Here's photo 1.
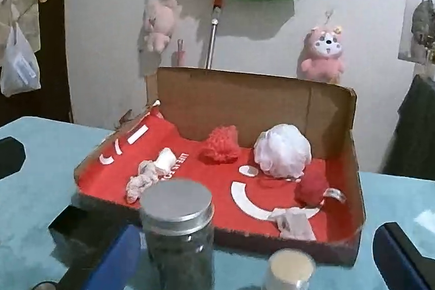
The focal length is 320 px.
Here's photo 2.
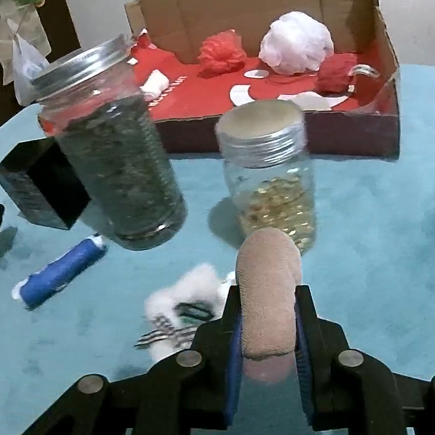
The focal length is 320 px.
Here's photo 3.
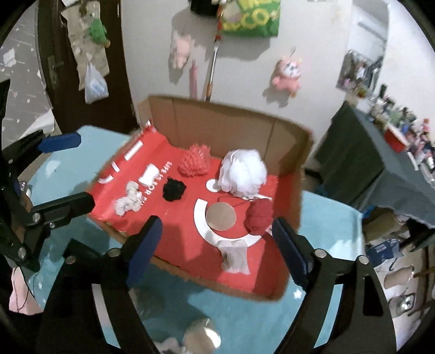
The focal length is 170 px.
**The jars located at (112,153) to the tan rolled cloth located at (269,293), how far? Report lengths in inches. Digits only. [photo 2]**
4.5

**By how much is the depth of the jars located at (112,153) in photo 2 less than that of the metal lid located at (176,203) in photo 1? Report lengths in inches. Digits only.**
2.8

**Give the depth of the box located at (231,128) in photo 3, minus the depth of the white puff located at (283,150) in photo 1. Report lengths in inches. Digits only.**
-6.0

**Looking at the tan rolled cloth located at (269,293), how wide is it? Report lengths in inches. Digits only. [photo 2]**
0.7

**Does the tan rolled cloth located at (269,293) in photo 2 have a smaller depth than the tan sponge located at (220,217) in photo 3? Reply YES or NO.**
YES

